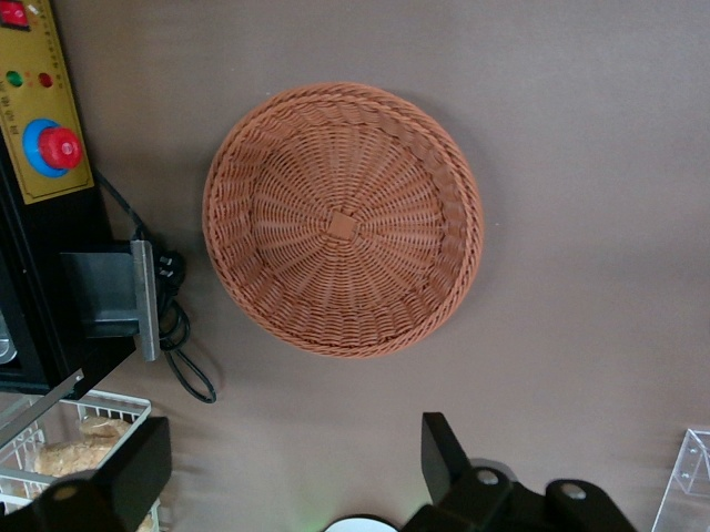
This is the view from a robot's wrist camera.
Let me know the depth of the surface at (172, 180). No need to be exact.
about 508 mm

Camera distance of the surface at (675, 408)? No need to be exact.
about 522 mm

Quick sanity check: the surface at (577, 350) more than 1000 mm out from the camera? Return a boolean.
false

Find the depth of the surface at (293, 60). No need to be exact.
about 440 mm

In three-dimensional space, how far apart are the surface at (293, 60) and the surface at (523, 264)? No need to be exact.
about 330 mm

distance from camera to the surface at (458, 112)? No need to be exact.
about 434 mm

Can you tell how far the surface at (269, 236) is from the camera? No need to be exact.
about 503 mm

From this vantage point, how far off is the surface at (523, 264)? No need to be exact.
about 484 mm

